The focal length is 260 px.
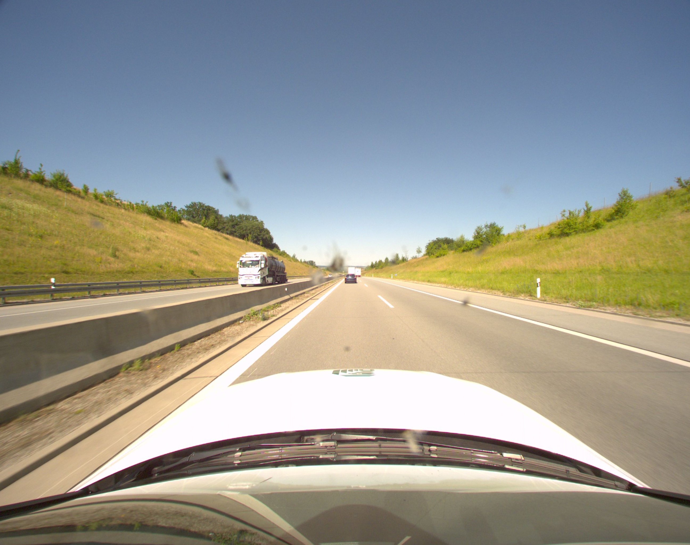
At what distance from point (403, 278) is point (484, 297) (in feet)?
132

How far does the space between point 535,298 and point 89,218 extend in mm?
48530

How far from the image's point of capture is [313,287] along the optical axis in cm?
2327

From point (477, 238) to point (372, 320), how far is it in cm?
4434

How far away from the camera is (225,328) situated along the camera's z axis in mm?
6922

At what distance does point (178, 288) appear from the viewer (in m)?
25.1

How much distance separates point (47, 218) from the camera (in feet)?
86.4

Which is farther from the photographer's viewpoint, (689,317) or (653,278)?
(653,278)

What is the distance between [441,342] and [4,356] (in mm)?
6303

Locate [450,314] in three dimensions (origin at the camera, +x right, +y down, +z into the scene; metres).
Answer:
(3.62, 1.54, 9.32)

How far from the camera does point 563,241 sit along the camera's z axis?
75.2 ft

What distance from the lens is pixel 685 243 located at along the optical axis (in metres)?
12.7

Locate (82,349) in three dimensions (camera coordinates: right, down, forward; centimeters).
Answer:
(-364, 105, 352)

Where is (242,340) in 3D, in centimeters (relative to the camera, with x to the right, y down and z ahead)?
(-254, 162, 609)

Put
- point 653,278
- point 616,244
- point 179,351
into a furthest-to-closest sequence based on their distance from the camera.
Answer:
point 616,244 > point 653,278 > point 179,351

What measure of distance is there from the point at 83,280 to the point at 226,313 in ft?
64.9

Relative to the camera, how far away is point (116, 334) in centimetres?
401

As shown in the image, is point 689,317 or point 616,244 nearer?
point 689,317

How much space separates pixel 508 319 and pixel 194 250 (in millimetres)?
50043

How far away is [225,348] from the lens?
17.6ft

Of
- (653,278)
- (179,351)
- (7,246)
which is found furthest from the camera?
(7,246)

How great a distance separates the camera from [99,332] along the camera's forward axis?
380 cm
